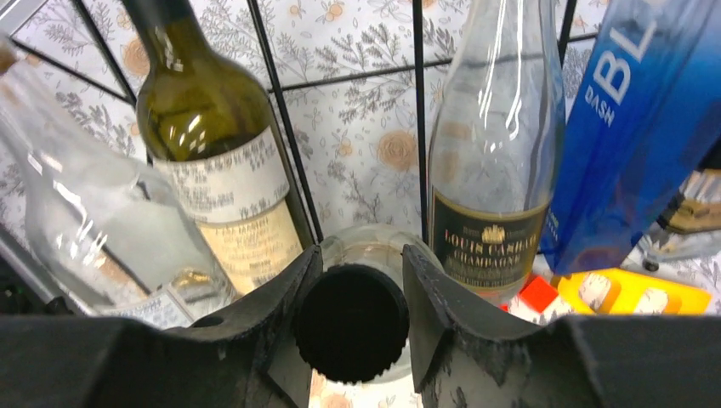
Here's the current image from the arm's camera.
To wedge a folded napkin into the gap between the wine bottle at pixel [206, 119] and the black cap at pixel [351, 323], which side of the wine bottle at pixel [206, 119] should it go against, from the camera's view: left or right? right
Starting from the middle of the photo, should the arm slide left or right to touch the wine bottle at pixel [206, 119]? left
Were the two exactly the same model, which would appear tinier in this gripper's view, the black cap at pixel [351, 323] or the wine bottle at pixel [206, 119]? the wine bottle
